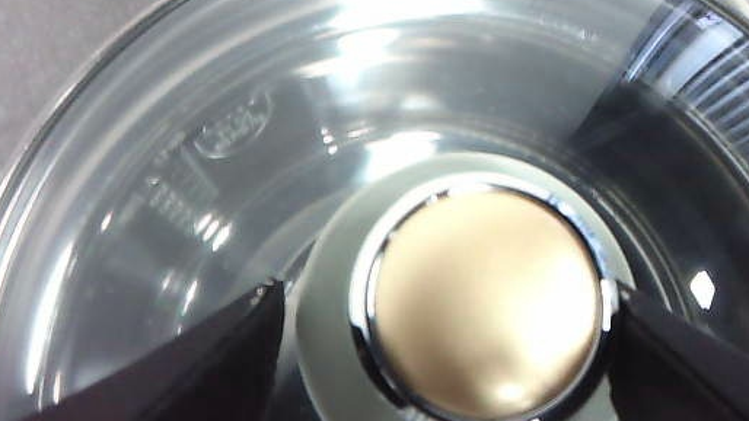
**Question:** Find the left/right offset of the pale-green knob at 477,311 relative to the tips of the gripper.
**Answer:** Right: 0.006m

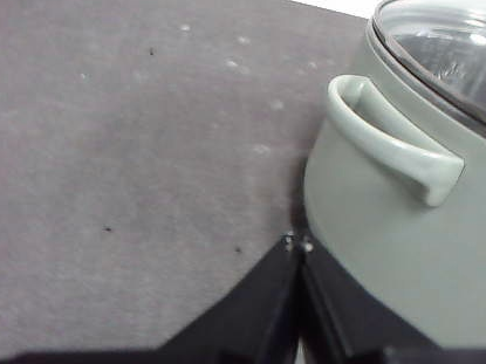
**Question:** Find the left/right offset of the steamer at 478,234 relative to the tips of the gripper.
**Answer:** Right: 0.074m

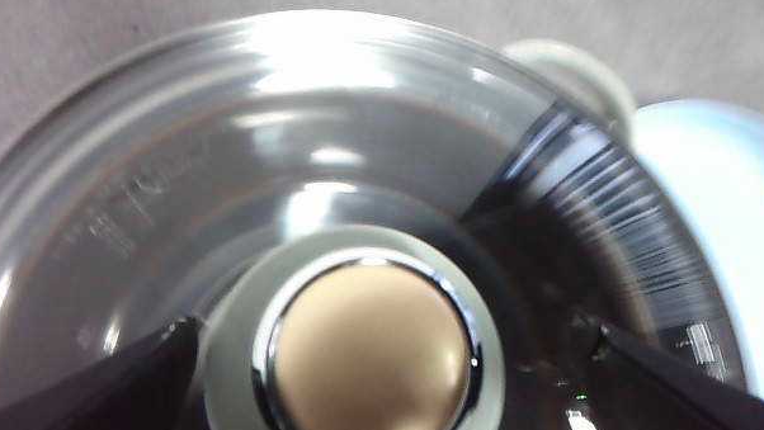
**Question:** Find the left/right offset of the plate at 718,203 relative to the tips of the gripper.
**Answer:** Right: 0.207m

